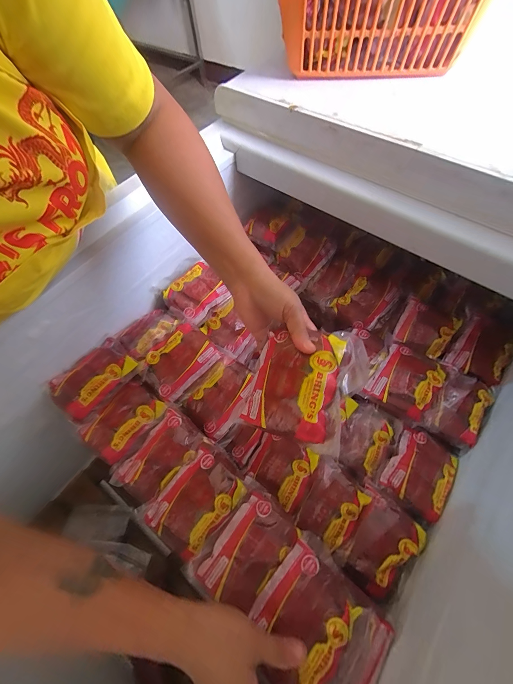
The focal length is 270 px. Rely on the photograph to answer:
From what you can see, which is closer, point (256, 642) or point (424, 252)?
point (256, 642)

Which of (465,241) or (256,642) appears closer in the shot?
(256,642)

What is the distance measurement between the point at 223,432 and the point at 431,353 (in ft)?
1.362

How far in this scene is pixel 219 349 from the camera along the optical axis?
1.623 feet

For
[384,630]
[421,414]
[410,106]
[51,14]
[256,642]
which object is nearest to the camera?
[51,14]

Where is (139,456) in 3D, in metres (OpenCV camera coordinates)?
(-0.180, 0.176, 0.416)

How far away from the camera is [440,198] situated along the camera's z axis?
386 mm

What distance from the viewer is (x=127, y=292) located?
1.649 ft

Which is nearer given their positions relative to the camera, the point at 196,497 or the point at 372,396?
the point at 196,497

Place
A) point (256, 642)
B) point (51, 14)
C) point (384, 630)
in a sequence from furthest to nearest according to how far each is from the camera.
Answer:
point (384, 630) > point (256, 642) > point (51, 14)

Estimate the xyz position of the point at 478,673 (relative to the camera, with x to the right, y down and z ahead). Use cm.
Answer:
(21.4, 32.0, 26.2)

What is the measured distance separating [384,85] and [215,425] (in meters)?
0.643

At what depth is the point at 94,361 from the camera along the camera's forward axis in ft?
1.541

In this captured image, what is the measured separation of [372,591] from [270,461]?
0.738ft

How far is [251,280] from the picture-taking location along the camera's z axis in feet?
1.055

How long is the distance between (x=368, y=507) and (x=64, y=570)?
15.39 inches

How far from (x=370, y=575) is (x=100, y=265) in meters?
0.615

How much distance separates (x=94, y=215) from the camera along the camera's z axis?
0.897ft

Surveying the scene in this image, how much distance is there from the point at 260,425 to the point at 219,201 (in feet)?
0.868

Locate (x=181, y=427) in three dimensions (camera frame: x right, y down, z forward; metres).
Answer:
(-0.122, 0.138, 0.436)

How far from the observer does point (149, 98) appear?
0.262 meters

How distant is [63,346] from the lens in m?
0.451

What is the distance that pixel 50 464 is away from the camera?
53.2 cm
